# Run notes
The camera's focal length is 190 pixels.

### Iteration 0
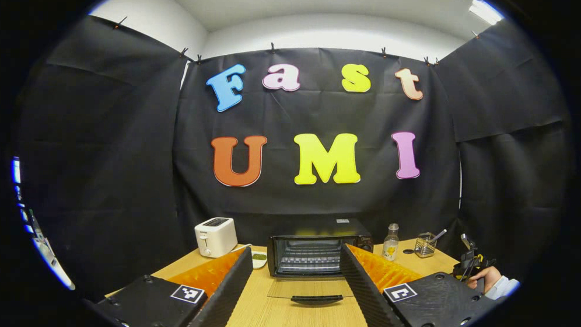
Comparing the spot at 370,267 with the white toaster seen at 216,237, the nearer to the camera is the spot at 370,267.
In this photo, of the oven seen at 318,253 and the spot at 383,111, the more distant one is the spot at 383,111.
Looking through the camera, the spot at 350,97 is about 37.4 inches away.

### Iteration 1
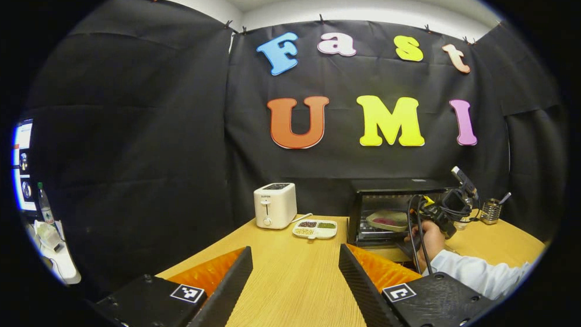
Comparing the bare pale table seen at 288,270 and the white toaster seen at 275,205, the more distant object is the white toaster.
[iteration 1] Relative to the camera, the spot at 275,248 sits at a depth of 18.9 inches.
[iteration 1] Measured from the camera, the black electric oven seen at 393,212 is 21.7 inches away.
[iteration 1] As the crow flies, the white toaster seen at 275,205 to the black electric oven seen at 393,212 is 16.1 inches.
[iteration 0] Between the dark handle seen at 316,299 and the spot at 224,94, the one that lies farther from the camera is the spot at 224,94.
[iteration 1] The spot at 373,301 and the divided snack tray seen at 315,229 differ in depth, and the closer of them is the spot at 373,301.
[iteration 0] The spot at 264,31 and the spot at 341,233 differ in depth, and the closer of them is the spot at 341,233.
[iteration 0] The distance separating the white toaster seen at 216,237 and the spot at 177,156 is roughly 23.2 inches.
